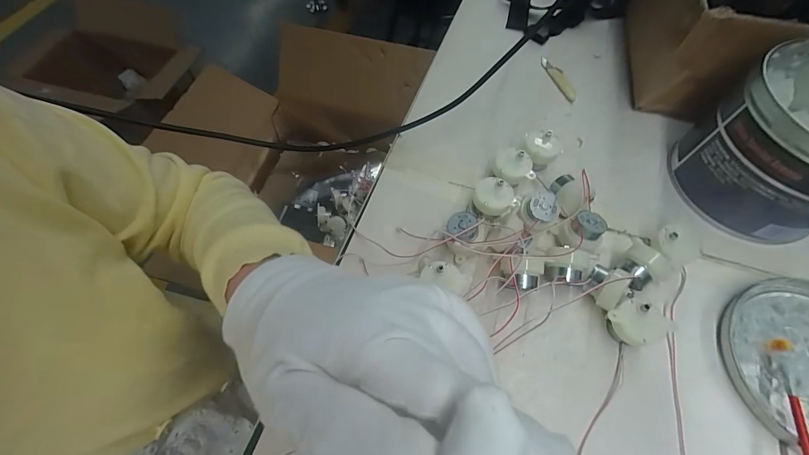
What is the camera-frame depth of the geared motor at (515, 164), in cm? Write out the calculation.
Edges: (493, 165), (533, 165)
True span across the line of sight ~ 3.7 cm
Span in the image = 533 - 493 = 40 px
Focal length ~ 350 px
Distance from the camera = focal length * true span / span in the image = 350 * 3.7 / 40 = 32.4 cm
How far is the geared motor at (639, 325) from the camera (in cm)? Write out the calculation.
Edges: (606, 325), (673, 325)
True span across the line of sight ~ 4.9 cm
Span in the image = 673 - 606 = 67 px
Distance from the camera = focal length * true span / span in the image = 350 * 4.9 / 67 = 25.6 cm
